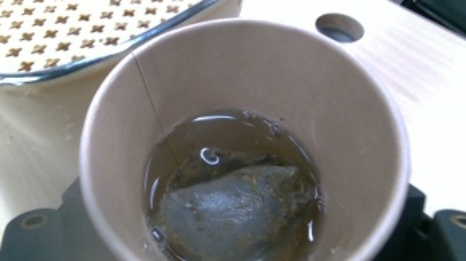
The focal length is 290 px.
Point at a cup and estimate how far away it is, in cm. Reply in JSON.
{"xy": [264, 67], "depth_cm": 9.8}
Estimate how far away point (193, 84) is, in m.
0.11
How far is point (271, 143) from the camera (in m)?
0.12
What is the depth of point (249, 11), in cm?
31.9
